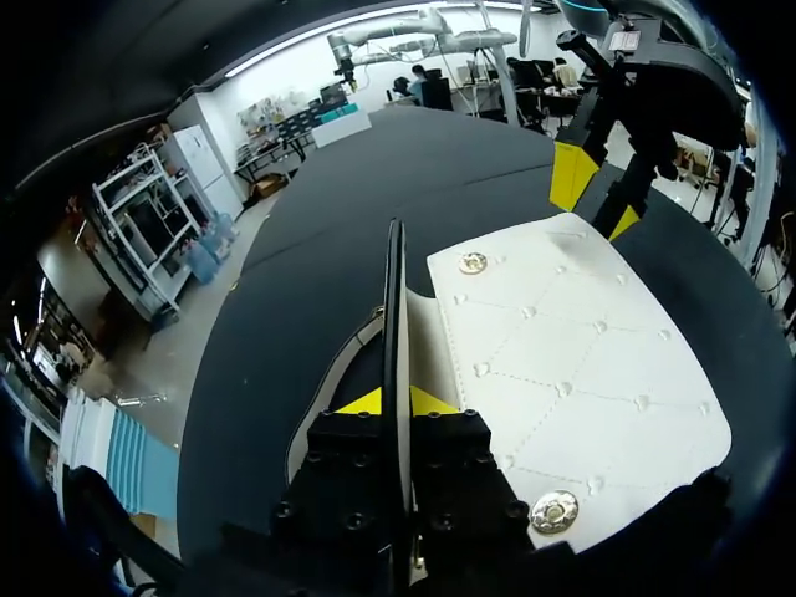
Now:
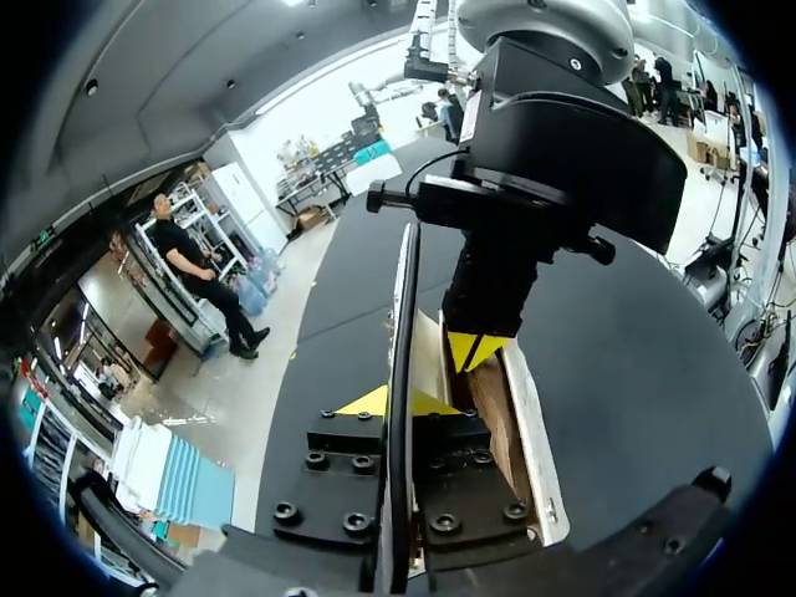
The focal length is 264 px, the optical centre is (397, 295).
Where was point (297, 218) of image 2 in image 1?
[255, 185]
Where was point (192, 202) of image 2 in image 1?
[150, 163]
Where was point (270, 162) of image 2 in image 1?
[233, 127]
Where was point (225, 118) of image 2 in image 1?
[194, 80]
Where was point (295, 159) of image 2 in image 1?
[259, 125]
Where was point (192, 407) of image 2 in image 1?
[143, 385]
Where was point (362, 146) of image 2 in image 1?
[329, 110]
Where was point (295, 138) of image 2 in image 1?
[261, 103]
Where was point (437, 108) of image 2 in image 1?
[409, 84]
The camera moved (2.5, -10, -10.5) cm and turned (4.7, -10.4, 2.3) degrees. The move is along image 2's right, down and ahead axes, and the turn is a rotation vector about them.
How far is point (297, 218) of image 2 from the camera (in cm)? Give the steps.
Same point in image 1: (255, 185)
Lens distortion: too large to triangulate
Depth by eye ≈ 518.9 cm
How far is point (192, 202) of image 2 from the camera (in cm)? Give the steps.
Same point in image 1: (150, 163)
Lens distortion: too large to triangulate
Depth by eye ≈ 308.8 cm
